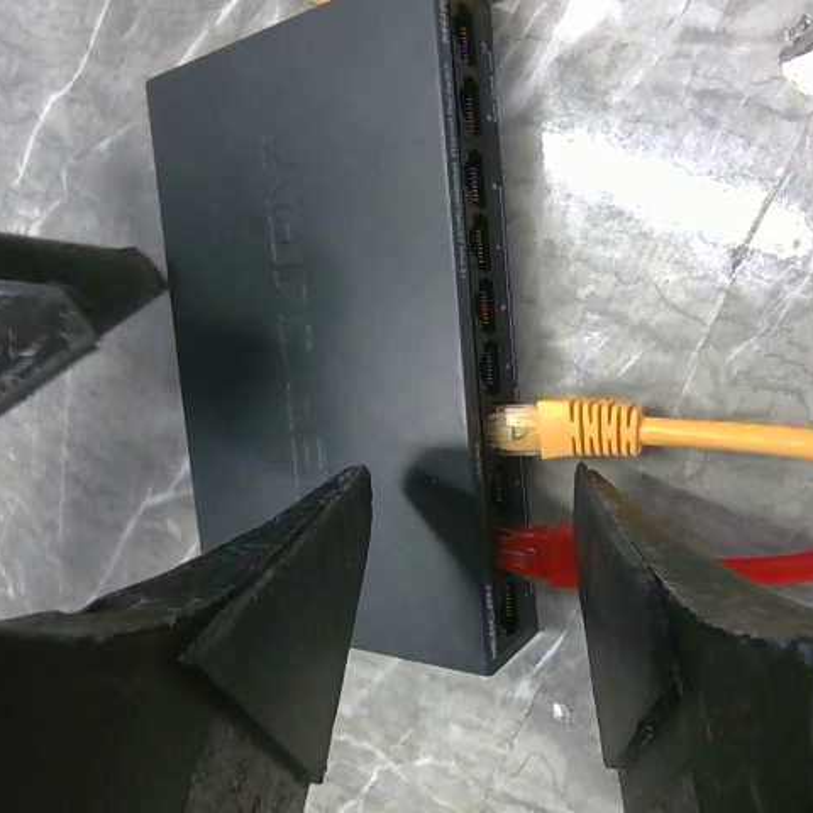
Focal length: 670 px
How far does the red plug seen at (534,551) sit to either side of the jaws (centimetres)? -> right 1.5 cm
